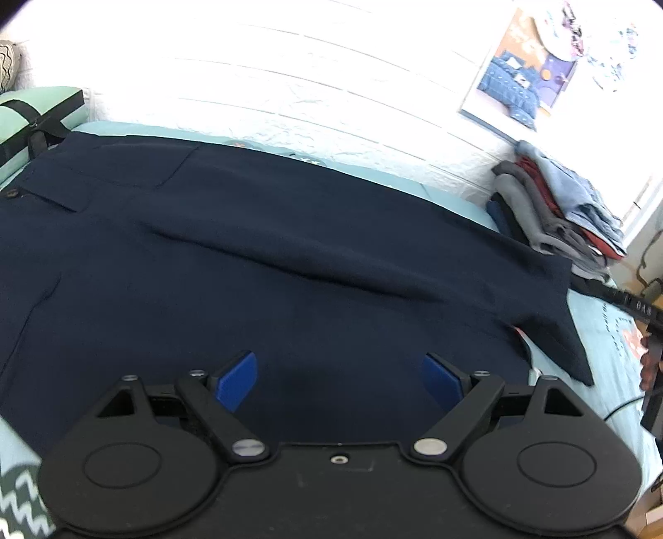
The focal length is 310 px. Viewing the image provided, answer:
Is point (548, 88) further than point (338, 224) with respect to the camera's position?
Yes

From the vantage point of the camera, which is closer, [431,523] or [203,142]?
[431,523]

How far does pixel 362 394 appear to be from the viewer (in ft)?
0.647

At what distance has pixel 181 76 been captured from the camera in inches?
15.06

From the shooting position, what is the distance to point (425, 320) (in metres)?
0.266

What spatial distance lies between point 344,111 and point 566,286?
0.479 m

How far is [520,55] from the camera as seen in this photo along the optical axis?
1.193 ft

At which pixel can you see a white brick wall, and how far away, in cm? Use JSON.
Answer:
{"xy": [290, 83], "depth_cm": 42.3}

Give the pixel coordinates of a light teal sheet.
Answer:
(610, 331)

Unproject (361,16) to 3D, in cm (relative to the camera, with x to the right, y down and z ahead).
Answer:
(3.9, -40.8, 34.3)

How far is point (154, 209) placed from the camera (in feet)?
0.799

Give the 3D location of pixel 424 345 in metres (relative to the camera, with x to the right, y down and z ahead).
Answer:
(0.073, 0.053, 0.243)

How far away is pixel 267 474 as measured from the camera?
0.162 feet

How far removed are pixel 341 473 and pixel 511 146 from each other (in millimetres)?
654

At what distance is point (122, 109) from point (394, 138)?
51.3 cm

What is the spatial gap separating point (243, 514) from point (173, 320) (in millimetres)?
180

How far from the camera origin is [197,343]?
0.615 ft

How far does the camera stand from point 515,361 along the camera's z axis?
0.863 feet

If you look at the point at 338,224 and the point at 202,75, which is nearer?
the point at 338,224
